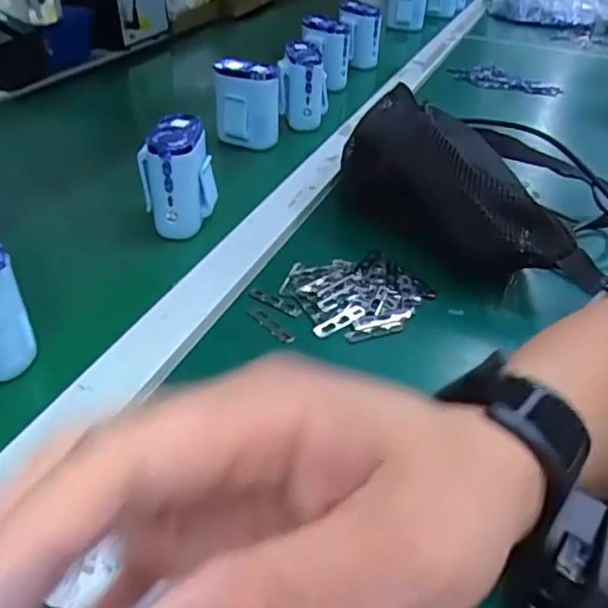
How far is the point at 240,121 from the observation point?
63.5 cm

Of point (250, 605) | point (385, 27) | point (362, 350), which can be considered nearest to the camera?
point (250, 605)

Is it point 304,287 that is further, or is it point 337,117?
point 337,117

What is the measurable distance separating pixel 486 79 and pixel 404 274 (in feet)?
1.779

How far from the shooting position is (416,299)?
440 millimetres

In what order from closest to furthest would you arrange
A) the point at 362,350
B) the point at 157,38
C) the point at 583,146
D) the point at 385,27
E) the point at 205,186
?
1. the point at 362,350
2. the point at 205,186
3. the point at 583,146
4. the point at 157,38
5. the point at 385,27

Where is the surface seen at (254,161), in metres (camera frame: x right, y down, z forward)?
(-0.055, -0.157, 0.659)

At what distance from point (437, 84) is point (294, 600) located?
0.879 metres

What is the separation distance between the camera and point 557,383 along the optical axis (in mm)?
255

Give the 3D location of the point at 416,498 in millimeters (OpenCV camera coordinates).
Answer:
(24, 41, 126)

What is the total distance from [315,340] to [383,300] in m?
0.067

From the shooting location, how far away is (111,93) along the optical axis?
91.0cm

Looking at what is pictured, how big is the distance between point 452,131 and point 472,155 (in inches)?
1.21

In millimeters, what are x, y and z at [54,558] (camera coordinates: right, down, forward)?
(-44, 45, 105)

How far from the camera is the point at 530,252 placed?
42.6cm

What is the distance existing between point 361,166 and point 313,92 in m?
0.225

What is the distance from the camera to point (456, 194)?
0.444 meters

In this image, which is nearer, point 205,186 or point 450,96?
point 205,186

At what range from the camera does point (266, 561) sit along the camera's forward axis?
11.0 centimetres

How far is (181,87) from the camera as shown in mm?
1055

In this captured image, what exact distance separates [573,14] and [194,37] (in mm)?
703

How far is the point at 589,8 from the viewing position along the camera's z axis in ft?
3.592

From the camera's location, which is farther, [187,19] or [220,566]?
[187,19]
